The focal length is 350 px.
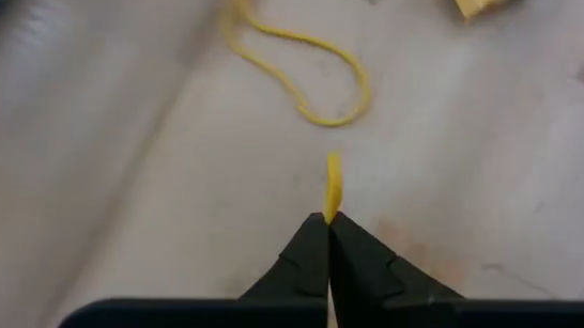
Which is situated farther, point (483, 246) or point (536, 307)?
point (483, 246)

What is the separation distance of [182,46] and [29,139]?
76 mm

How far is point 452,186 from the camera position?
139 mm

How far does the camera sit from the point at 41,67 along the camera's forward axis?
150mm

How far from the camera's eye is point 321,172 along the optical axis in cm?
14.1

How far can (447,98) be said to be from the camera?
0.142m

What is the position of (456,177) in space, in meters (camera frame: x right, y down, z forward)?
(0.067, 0.006, 0.139)

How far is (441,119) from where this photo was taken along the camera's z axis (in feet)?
0.463

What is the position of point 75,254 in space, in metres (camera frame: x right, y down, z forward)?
(-0.090, 0.038, 0.143)

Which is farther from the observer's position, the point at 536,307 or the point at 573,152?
the point at 573,152

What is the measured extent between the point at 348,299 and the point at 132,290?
0.102 metres

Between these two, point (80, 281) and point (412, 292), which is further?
point (80, 281)

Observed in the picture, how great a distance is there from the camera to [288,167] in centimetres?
14.2

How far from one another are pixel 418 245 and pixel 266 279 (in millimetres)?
92

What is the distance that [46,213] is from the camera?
14.5 centimetres

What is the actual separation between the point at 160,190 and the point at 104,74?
0.057 m

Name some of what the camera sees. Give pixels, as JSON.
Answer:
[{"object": "thin yellow rubber band", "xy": [333, 187]}]

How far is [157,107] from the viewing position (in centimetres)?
14.6
